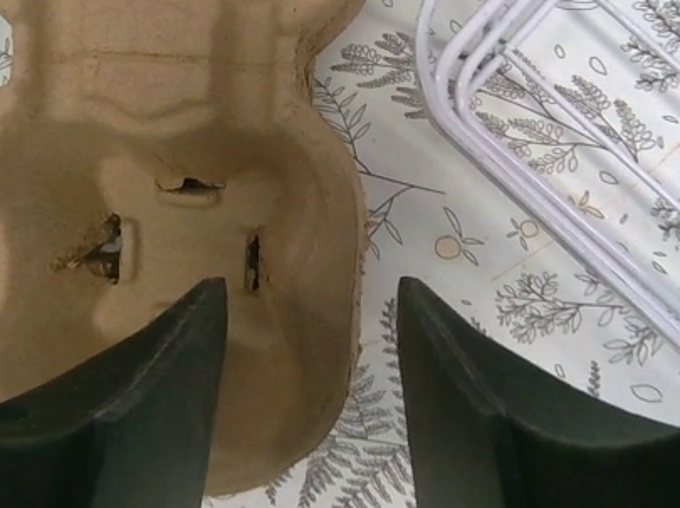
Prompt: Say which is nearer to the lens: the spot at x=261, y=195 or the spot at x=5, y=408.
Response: The spot at x=5, y=408

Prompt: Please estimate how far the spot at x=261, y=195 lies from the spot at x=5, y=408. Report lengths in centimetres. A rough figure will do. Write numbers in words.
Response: Twelve centimetres

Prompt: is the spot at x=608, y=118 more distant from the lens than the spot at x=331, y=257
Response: Yes

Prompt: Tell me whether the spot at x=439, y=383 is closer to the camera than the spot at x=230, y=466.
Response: Yes

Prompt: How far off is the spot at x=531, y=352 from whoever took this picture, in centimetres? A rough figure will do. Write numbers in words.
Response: Twenty-three centimetres

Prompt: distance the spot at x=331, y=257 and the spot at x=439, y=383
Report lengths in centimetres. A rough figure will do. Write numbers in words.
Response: Six centimetres

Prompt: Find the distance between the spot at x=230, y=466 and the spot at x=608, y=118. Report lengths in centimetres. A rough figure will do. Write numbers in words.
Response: Sixteen centimetres

